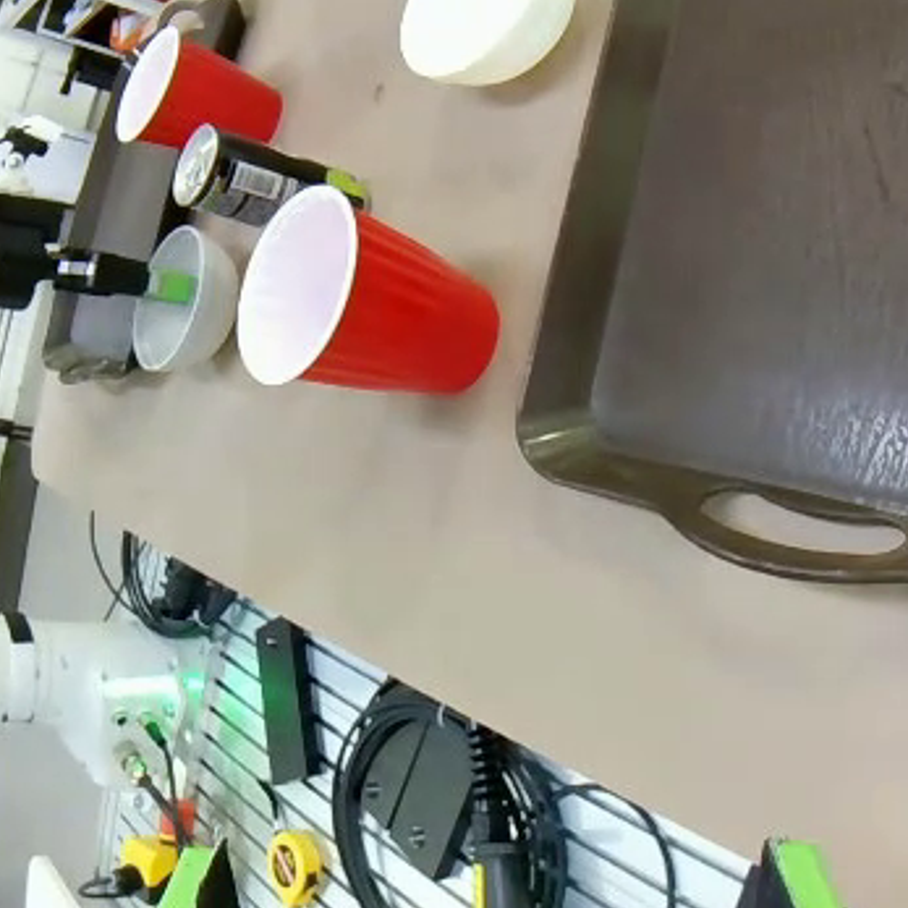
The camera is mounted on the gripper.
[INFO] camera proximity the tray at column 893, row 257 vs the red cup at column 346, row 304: tray
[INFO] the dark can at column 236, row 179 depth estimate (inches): 20.0
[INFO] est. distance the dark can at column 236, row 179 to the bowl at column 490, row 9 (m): 0.178
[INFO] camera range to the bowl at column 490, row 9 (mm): 436
